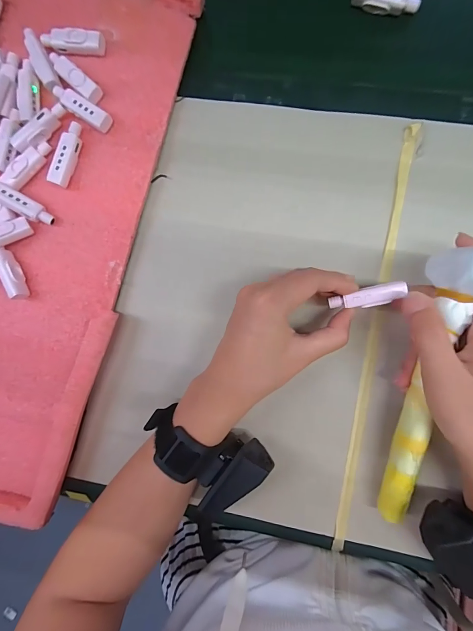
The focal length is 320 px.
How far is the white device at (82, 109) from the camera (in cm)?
28.3
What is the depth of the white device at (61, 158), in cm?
28.3
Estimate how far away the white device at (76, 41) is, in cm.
28.3
